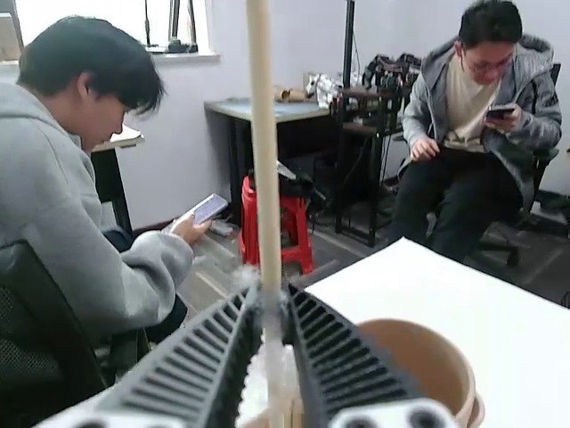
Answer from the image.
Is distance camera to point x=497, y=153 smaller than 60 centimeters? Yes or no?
No.
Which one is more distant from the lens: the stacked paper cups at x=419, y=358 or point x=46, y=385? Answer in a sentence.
Point x=46, y=385 is farther.
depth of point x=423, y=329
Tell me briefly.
Maybe 23.5 centimeters.
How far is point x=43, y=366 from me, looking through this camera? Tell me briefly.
Estimated at 48.9 centimeters.
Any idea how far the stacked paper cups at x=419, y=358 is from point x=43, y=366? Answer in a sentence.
It comes to 46.0 centimeters.
